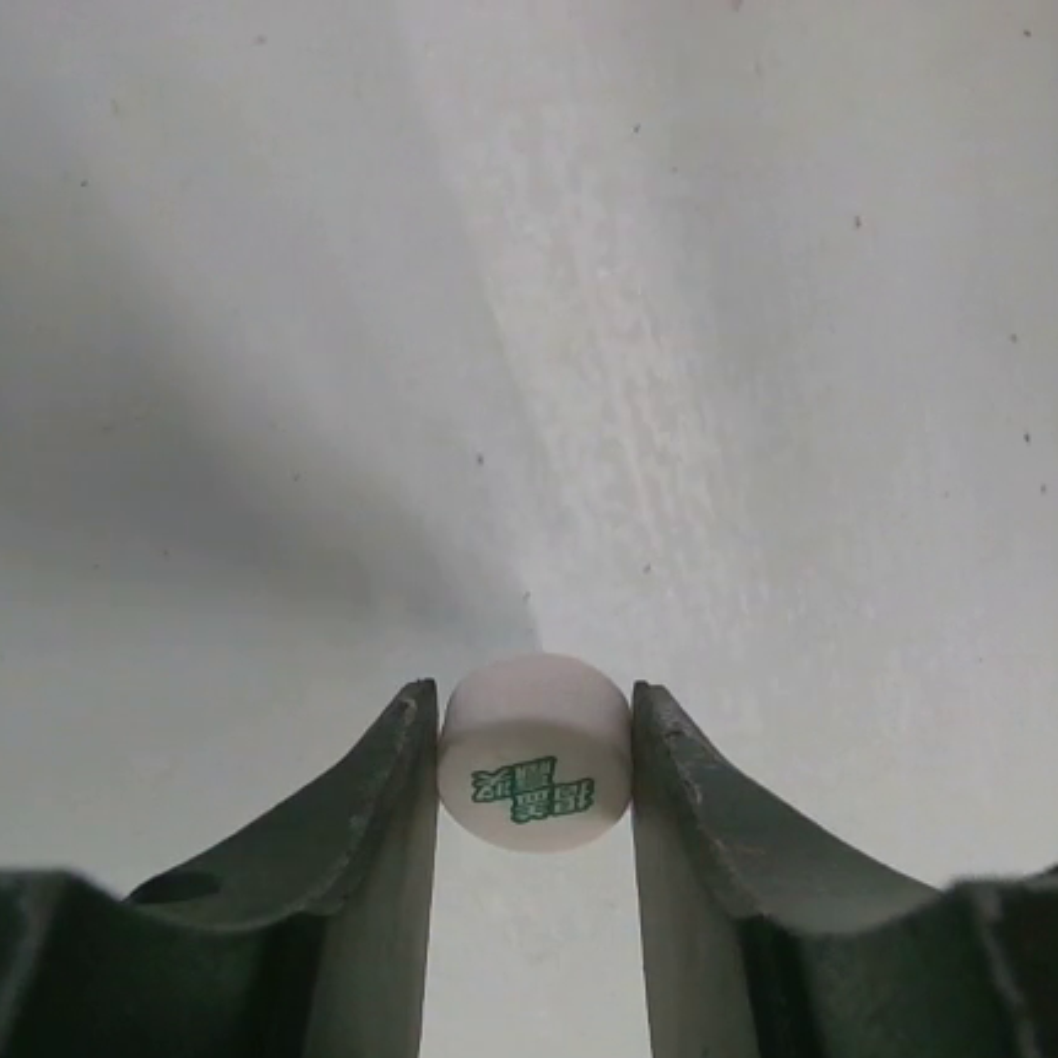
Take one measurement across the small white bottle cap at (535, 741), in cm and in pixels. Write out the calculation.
Physical size ≈ 3.0 cm
Edges: (535, 654), (535, 853)
Size in the image = 853 − 654 = 199 px
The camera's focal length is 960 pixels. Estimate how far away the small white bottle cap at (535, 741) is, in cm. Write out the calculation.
Distance from the camera = focal length × physical size / size in the image = 960 × 3.0 / 199 = 14.5 cm
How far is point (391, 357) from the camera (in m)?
0.149
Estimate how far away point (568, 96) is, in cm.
14.5
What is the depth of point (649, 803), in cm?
12.7
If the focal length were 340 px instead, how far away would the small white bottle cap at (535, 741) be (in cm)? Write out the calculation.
Distance from the camera = focal length × physical size / size in the image = 340 × 3.0 / 199 = 5.1 cm
